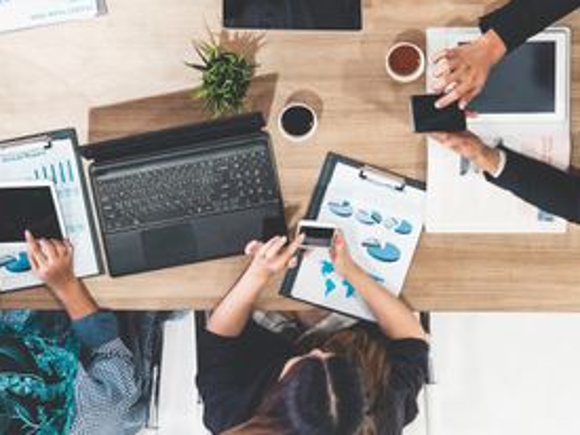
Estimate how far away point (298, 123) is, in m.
1.893
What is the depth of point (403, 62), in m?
1.878
